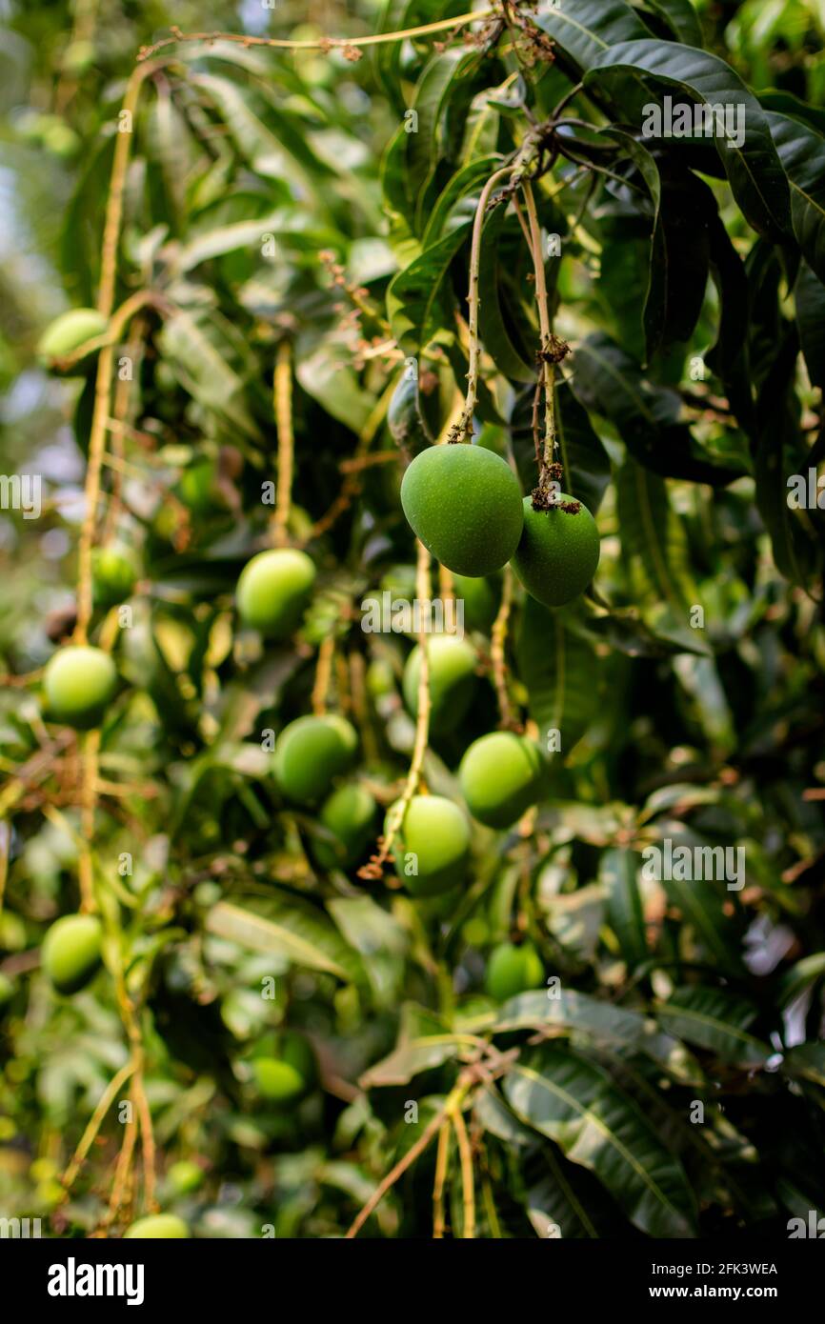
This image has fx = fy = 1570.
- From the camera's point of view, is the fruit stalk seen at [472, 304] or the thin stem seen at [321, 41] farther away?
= thin stem
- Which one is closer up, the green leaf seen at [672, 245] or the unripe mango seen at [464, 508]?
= unripe mango
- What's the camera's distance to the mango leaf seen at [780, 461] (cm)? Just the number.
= 101.1
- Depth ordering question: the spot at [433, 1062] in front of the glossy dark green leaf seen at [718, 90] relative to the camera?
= No
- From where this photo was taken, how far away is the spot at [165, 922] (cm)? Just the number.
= 131.7
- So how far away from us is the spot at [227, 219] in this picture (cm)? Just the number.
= 136.4
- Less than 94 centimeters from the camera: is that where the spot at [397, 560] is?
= No
